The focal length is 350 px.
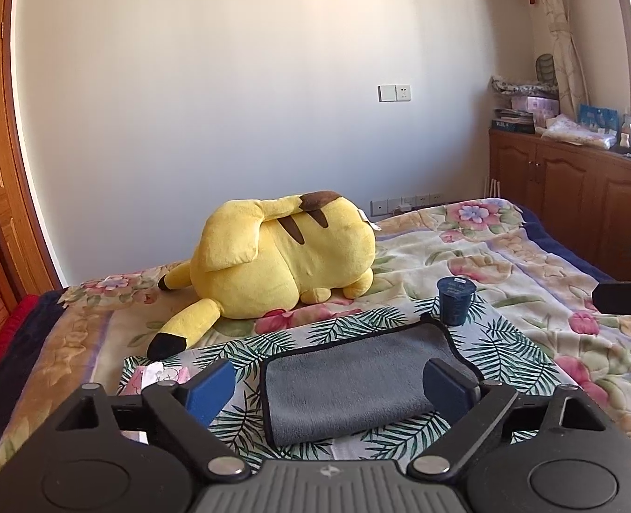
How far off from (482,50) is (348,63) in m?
0.80

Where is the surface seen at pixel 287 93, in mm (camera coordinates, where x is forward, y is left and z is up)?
(1516, 137, 776)

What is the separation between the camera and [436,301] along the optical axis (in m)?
0.64

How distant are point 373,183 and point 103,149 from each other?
1.39 metres

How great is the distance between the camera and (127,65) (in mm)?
1292

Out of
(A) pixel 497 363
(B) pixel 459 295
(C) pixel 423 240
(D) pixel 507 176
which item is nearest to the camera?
(A) pixel 497 363

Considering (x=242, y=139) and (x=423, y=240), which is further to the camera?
(x=242, y=139)

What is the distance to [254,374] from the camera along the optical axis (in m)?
0.51

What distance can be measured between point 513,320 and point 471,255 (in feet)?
0.92

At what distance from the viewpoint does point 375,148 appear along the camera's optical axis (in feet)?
5.55

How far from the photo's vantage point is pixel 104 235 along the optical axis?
1588 mm

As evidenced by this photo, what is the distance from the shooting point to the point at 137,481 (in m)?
0.05

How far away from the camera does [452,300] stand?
54.3 centimetres

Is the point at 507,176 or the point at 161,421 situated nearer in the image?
the point at 161,421

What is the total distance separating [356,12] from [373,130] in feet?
2.10

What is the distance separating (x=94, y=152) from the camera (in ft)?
4.64

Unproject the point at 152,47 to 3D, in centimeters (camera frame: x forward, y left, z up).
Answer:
(129.0, 77.4, 99.7)

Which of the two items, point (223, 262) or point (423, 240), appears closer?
point (223, 262)

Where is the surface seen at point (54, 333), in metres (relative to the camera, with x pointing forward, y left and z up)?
(0.611, 0.599, -0.160)

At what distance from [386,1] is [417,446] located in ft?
6.08

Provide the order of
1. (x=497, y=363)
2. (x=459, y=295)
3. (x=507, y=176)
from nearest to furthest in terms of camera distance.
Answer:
(x=497, y=363) < (x=459, y=295) < (x=507, y=176)

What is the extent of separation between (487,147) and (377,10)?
3.224 feet

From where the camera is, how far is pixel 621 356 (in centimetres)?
41.5
